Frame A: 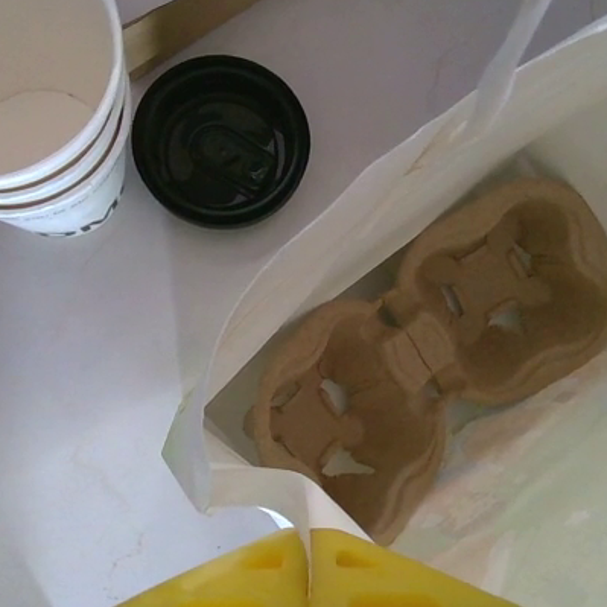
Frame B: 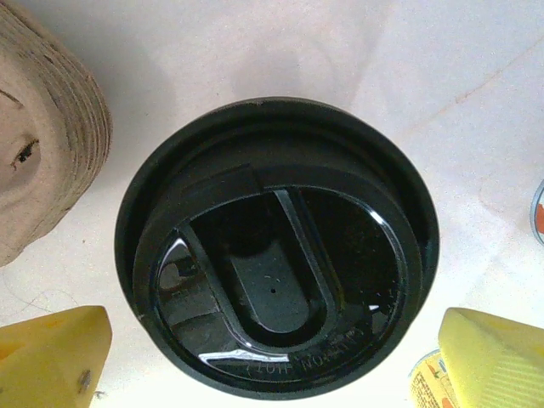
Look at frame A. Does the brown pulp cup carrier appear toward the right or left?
right

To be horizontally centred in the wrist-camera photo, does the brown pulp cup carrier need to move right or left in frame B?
right

